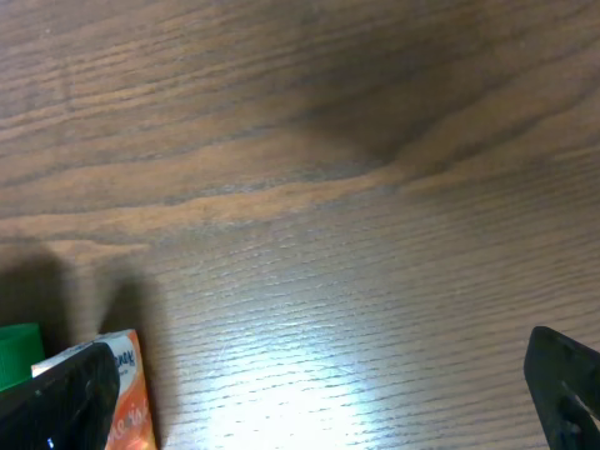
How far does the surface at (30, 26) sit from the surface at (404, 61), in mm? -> roughly 210 millimeters
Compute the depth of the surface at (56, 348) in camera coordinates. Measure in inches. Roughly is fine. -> roughly 9 inches
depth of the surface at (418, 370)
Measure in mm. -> roughly 208 millimeters
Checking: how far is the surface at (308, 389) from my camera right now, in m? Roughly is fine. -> roughly 0.22 meters
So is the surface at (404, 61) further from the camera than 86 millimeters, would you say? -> yes
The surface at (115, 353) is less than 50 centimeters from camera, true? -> yes
